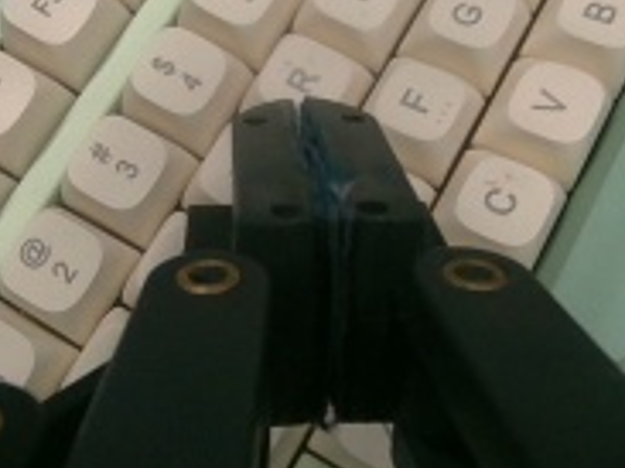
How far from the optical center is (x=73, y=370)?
0.11 meters

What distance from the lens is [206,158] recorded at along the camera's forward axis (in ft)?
0.40

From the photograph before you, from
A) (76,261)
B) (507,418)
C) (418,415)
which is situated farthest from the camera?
(76,261)

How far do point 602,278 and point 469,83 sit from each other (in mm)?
38

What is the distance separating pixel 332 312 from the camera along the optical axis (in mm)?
87

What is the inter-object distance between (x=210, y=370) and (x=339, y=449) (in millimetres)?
49

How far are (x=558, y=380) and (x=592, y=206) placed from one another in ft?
0.19

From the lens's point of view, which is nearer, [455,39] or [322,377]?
[322,377]

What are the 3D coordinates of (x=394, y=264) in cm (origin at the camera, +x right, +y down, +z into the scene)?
(0.9, 0.3, 8.4)

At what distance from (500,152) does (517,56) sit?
0.067ft

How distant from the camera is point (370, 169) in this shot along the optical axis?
9.2 centimetres

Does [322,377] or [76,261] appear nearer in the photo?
[322,377]

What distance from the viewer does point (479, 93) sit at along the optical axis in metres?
0.12

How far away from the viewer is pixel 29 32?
0.403 feet

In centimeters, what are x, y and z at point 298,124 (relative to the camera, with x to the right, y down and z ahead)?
(-0.2, -1.6, 10.5)

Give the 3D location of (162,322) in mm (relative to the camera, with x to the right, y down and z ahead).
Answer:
(-14, 8, 70)

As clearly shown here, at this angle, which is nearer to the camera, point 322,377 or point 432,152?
point 322,377

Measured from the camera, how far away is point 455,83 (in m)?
0.12

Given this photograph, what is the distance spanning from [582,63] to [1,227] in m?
0.10

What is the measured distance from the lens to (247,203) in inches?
3.37

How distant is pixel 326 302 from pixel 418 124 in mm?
44

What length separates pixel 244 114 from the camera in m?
0.11

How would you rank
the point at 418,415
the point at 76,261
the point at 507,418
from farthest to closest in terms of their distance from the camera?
the point at 76,261
the point at 418,415
the point at 507,418
